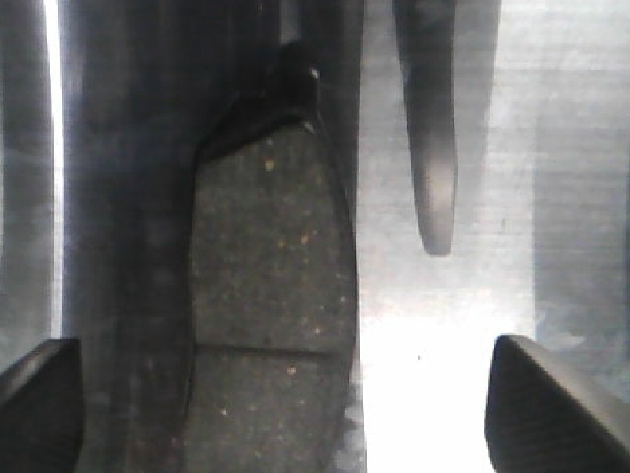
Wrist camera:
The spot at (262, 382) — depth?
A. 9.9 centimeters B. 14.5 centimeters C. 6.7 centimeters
B
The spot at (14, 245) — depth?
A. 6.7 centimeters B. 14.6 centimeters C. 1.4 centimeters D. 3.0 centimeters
B
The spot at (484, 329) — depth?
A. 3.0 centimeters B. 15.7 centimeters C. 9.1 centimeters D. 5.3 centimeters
B
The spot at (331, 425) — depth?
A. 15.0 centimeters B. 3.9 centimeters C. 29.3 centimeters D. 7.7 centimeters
A
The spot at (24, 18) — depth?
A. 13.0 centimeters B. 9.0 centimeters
A
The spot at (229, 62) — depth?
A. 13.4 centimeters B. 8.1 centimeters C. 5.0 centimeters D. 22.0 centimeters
A
